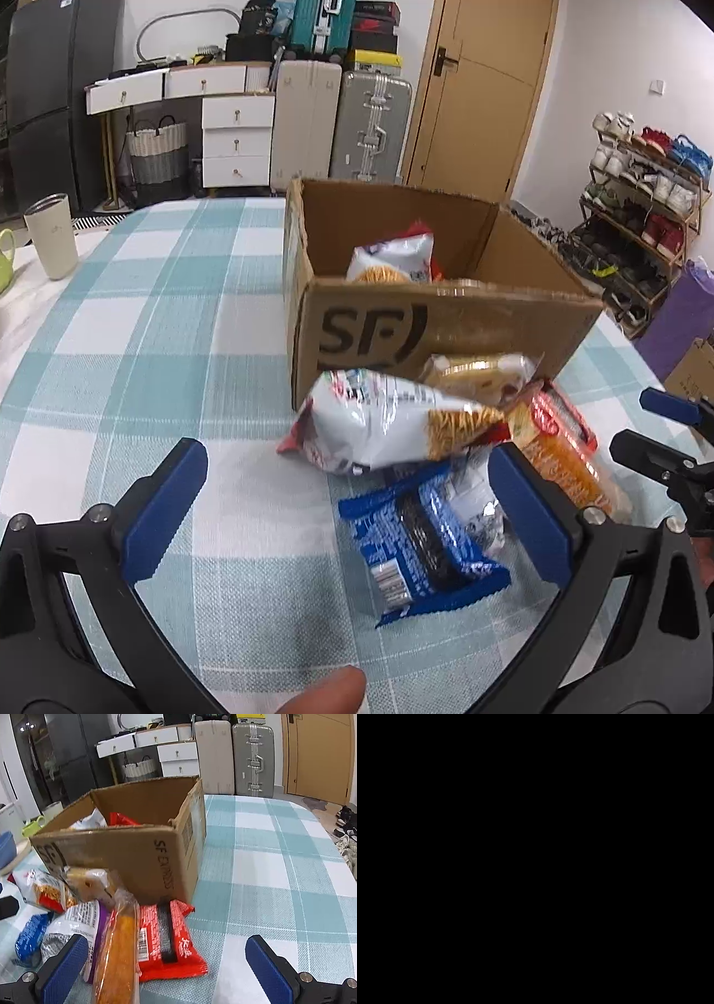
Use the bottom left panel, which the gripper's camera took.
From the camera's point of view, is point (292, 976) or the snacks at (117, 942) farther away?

The snacks at (117, 942)

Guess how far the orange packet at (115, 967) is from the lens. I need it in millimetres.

Approximately 132 mm

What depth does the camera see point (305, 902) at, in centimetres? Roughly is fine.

Approximately 22 cm

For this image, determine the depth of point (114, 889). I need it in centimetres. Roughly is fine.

Approximately 20 cm

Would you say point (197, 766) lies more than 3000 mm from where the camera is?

No

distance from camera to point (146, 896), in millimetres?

Approximately 217 mm

